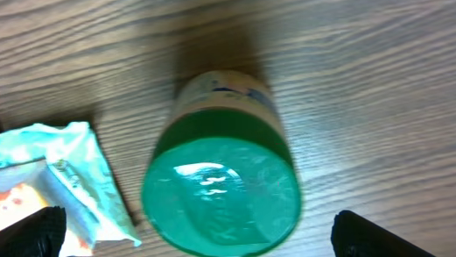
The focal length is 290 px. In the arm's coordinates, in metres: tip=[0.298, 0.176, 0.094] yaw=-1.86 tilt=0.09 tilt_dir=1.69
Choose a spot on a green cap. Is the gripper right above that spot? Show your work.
Green cap: pixel (222, 200)
Where the gripper would land: (201, 190)
Gap right in the picture ≈ 0.008 m
Gap up in the picture ≈ -0.004 m
Picture right, in the arm's axes = (cos(yaw), sin(yaw)) = (cos(-1.86), sin(-1.86)) = (-0.285, -0.958)
Picture up, in the arm's axes = (-sin(yaw), cos(yaw)) = (0.958, -0.285)
Move = gap right · picture right + gap up · picture up = 0.008 · (-0.285, -0.958) + (-0.004) · (0.958, -0.285) = (-0.006, -0.007) m
Target = tip + move = (0.298, 0.176) + (-0.006, -0.007) = (0.292, 0.169) m
Distance to move = √((-0.006)² + (-0.007)²) = 0.009 m
Lined up (within 0.02 m)? 0.009 < 0.02, so yes
